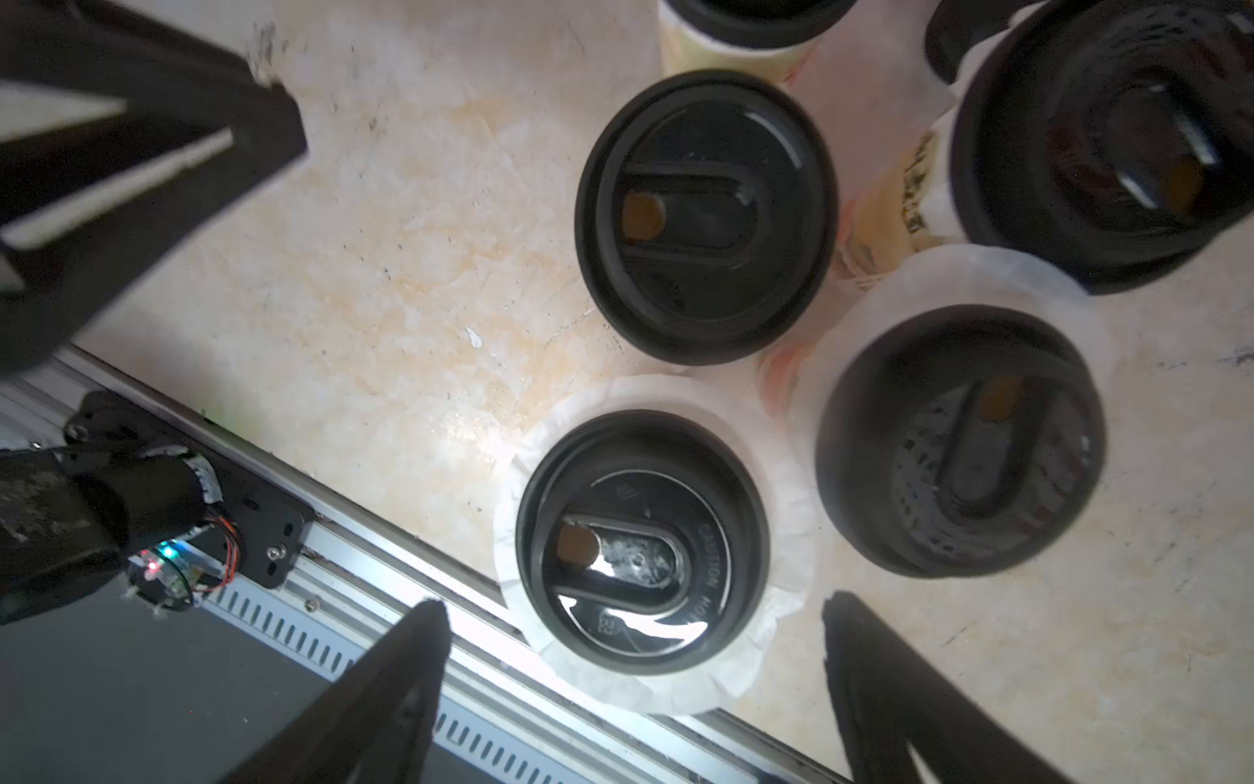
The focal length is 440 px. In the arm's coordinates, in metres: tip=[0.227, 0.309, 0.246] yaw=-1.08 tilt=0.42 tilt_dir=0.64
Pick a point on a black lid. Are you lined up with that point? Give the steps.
Black lid: pixel (643, 543)
Where the gripper would land: (643, 543)
Gap right in the image ≈ 0.001 m
Gap up in the image ≈ 0.000 m
Image right, in the arm's axes = (cos(yaw), sin(yaw)) = (cos(-1.08), sin(-1.08)) = (0.471, -0.882)
Image up, in the arm's axes = (-sin(yaw), cos(yaw)) = (0.882, 0.471)
Move = gap right × image right + gap up × image up = 0.001 × (0.471, -0.882) + 0.000 × (0.882, 0.471) = (0.000, -0.001) m
New position = tip + move = (0.227, 0.309) + (0.000, -0.001) = (0.227, 0.308) m
Distance to move = √(0.000² + (-0.001)²) = 0.001 m
Lined up (within 0.02 m)? 0.001 < 0.02, so yes
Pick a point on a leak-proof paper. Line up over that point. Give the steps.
Leak-proof paper: pixel (597, 685)
Where the gripper would land: (643, 543)
Gap right in the image ≈ -0.017 m
Gap up in the image ≈ -0.058 m
Image right, in the arm's axes = (cos(yaw), sin(yaw)) = (cos(-1.08), sin(-1.08)) = (0.471, -0.882)
Image up, in the arm's axes = (-sin(yaw), cos(yaw)) = (0.882, 0.471)
Move = gap right × image right + gap up × image up = -0.017 × (0.471, -0.882) + (-0.058) × (0.882, 0.471) = (-0.059, -0.012) m
New position = tip + move = (0.227, 0.309) + (-0.059, -0.012) = (0.168, 0.297) m
Distance to move = √((-0.059)² + (-0.012)²) = 0.060 m
Lined up already (within 0.02 m)? 0.060 ≥ 0.02, so no
